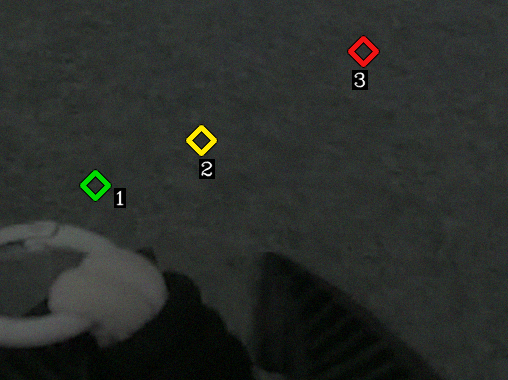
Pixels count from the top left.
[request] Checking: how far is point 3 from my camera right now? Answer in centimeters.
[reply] 50.7
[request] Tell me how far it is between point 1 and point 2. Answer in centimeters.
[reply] 6.6
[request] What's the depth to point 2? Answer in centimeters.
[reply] 42.3
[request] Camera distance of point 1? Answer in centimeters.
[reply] 38.7
